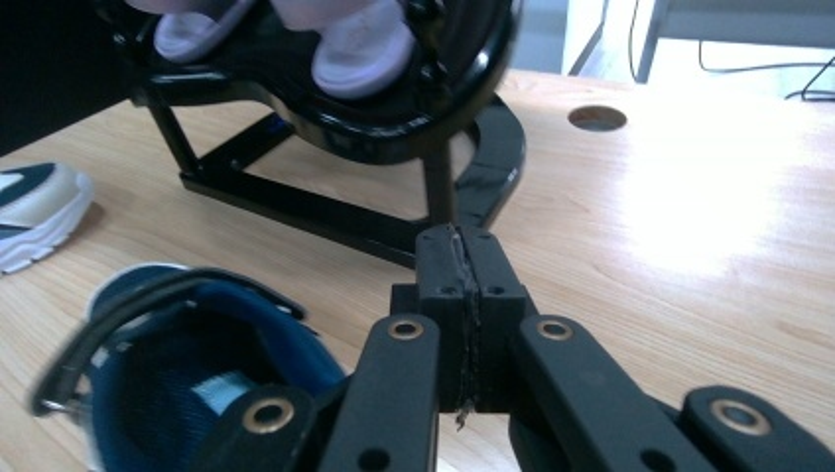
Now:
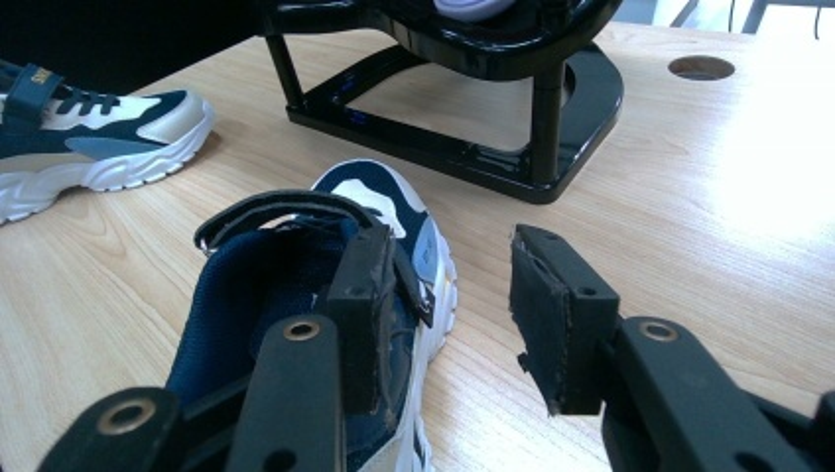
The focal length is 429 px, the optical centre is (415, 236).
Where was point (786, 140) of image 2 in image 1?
[675, 194]
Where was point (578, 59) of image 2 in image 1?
[481, 113]
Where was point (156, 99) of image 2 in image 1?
[16, 175]
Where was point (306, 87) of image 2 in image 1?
[203, 150]
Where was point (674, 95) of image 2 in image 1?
[574, 148]
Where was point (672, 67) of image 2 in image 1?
[572, 117]
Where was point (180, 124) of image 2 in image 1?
[45, 204]
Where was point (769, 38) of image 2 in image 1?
[657, 86]
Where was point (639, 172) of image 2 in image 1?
[543, 234]
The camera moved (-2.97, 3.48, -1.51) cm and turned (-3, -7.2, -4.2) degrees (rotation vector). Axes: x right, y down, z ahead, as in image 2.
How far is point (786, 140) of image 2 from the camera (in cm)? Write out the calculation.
Match in image 1: (675, 194)
Lens distortion: small
Corrected for the turn = (675, 194) rotated by (3, 7.2, 4.2) degrees = (761, 189)
Shift in y = 189 - 140 = 49 px
Pixels from centre = 189 - 236 = -47 px
Depth = (focal length * move down - pixels from centre * move ahead) / shift = (429 * 3.48 - (-47) * (-1.51)) / 49 = (1492.92 - 70.97) / 49 = 1421.95 / 49 = 29.0 cm
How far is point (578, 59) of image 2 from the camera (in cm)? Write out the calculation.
Match in image 1: (481, 113)
Lens distortion: small
Corrected for the turn = (481, 113) rotated by (3, 7.2, 4.2) degrees = (549, 92)
Shift in y = 92 - 59 = 33 px
Pixels from centre = 92 - 236 = -144 px
Depth = (focal length * move down - pixels from centre * move ahead) / shift = (429 * 3.48 - (-144) * (-1.51)) / 33 = (1492.92 - 217.44) / 33 = 1275.48 / 33 = 38.7 cm
